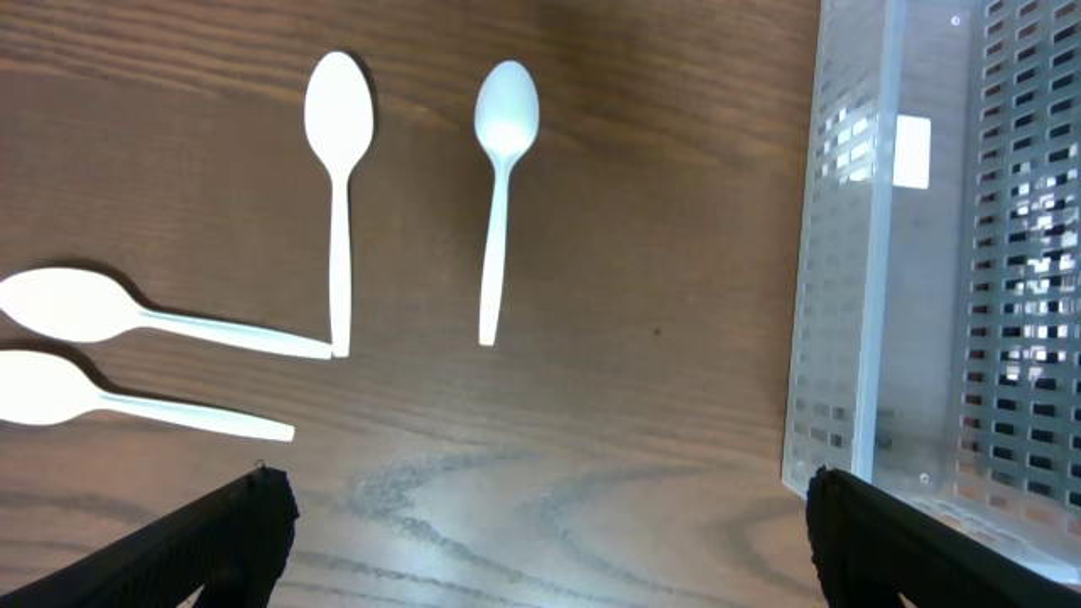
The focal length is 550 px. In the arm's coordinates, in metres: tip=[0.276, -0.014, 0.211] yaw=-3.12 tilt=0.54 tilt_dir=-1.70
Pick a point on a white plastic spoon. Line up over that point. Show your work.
White plastic spoon: pixel (46, 389)
Spot straight below the gripper: (507, 392)
Offset right in the image ≈ -0.246 m
Offset up in the image ≈ 0.000 m
Image right, in the arm's axes = (cos(yaw), sin(yaw)) = (cos(-3.12), sin(-3.12)) = (-1.000, -0.022)
Image up, in the arm's axes = (-sin(yaw), cos(yaw)) = (0.022, -1.000)
Move = offset right × image right + offset up × image up = -0.246 × (-1.000, -0.022) + 0.000 × (0.022, -1.000) = (0.246, 0.005) m
Goal = tip + move = (0.276, -0.014) + (0.246, 0.005) = (0.522, -0.009) m
Length of the move = √(0.246² + 0.005²) = 0.246 m
Lined up before the move (within 0.02 m)? 0.246 ≥ 0.02, so no
